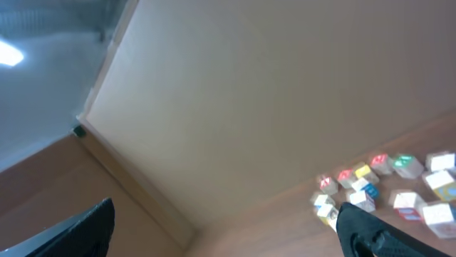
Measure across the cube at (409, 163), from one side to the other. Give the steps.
Real span ≈ 4.0 cm
Opposite edges: (399, 174), (415, 158)
Span in pixels = √((415 - 399)² + (174 - 158)²) = 23 px
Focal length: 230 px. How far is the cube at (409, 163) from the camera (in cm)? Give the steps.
Depth = focal length × real span / span in pixels = 230 × 4.0 / 23 = 40.0 cm
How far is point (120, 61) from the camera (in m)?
0.844
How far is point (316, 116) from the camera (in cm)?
62.2
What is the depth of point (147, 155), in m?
1.025
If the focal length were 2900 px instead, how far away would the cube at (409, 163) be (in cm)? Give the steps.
Depth = focal length × real span / span in pixels = 2900 × 4.0 / 23 = 504.3 cm
